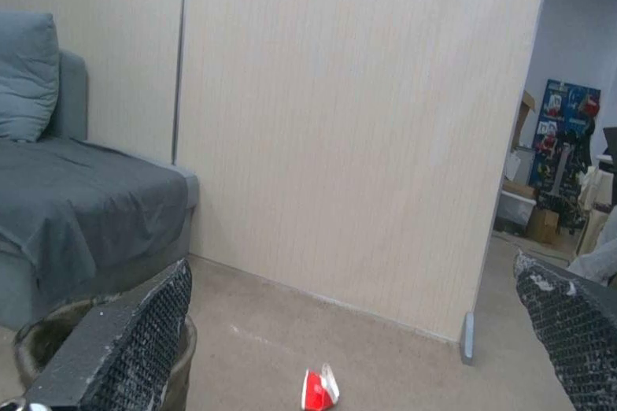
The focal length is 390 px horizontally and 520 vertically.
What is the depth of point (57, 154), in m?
1.34
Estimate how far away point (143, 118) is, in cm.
163.5
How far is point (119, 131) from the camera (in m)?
1.68
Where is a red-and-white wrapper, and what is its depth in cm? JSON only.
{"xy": [321, 388], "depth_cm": 106.0}
